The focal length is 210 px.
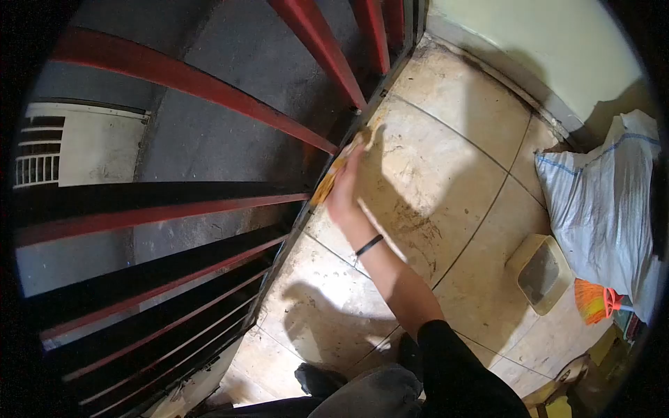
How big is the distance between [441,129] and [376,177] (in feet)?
0.626

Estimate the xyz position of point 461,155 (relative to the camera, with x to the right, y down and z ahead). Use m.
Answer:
(0.270, -0.113, 0.416)

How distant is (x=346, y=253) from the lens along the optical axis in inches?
19.92

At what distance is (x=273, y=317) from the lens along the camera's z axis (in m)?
0.577

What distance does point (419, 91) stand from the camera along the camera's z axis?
427 mm

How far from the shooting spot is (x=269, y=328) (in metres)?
0.589

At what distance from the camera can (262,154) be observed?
0.670 metres

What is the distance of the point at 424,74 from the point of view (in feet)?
1.374

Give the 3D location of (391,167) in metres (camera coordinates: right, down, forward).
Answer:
(0.111, -0.085, 0.461)

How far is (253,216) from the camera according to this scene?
0.672 meters

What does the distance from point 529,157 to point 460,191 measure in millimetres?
225

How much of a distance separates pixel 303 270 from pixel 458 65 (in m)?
0.665

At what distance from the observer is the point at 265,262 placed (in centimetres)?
45.1

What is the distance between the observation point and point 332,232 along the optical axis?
511 millimetres

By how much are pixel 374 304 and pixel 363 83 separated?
0.500 m

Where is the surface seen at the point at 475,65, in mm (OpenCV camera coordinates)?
(336, -352, 371)
